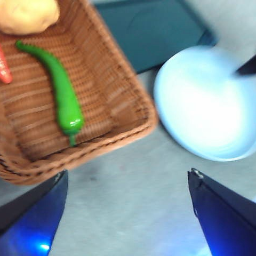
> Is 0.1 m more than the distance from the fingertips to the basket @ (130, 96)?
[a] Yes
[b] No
b
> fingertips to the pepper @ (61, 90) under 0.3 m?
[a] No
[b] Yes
b
